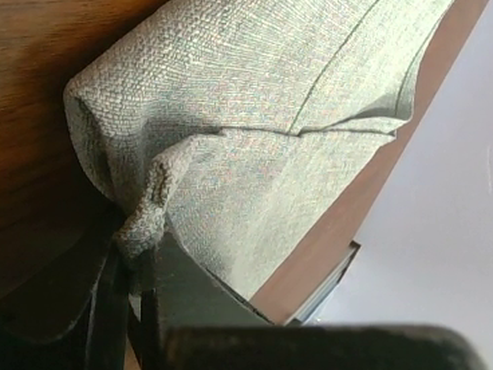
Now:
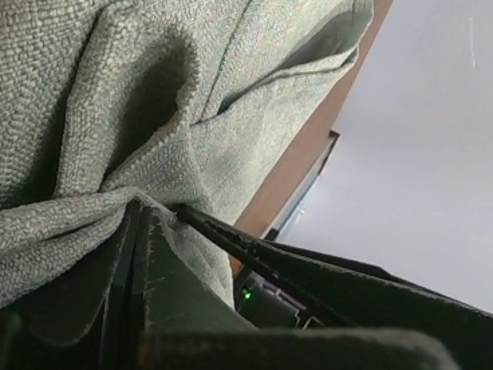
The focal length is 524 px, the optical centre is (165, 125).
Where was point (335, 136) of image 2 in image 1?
[356, 246]
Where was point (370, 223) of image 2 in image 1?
hidden
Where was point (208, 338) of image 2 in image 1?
on the gripper
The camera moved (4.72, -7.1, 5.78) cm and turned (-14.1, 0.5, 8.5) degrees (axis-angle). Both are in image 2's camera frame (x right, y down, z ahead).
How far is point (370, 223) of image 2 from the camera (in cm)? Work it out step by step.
In image 1: hidden, so can't triangulate
Depth by eye ≈ 77.7 cm
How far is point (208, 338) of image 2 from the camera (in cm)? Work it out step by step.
In image 1: it moves with the camera, so can't triangulate
Depth by eye ≈ 3.3 cm
